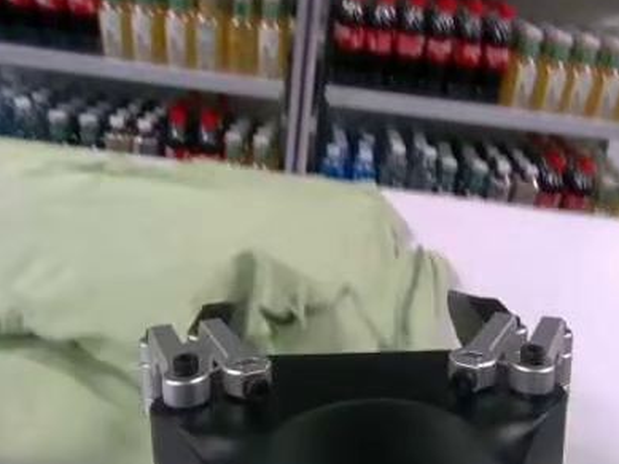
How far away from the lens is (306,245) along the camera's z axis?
373 millimetres

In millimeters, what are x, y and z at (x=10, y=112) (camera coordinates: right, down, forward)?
(-724, -293, 1335)

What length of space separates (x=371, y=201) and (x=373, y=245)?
0.081 meters

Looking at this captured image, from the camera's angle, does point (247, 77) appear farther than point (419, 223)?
Yes

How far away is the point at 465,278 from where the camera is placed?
1.120 feet

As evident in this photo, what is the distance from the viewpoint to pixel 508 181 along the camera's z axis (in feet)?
4.218

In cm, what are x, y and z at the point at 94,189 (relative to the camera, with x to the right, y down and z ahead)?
(-16.6, -3.3, 42.4)

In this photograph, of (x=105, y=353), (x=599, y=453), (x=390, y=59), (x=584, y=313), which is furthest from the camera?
(x=390, y=59)

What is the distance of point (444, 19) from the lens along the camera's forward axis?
3.897 ft

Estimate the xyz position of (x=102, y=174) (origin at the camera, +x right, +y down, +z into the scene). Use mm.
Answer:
(-171, -49, 452)

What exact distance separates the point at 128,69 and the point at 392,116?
712mm

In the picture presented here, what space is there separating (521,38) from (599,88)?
228mm

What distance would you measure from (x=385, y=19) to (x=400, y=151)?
314 millimetres

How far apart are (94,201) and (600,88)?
1214 millimetres

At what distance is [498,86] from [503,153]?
23.6 cm

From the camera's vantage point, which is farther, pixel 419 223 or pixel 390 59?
pixel 390 59

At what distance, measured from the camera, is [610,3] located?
4.606 feet

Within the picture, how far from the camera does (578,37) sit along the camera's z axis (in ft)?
3.861

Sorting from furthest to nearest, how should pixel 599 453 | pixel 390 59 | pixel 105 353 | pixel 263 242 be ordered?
pixel 390 59
pixel 263 242
pixel 105 353
pixel 599 453

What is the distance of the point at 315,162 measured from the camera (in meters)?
1.276

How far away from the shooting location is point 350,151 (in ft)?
4.505

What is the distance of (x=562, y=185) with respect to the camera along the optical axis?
127.8 cm

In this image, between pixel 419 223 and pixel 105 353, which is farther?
pixel 419 223
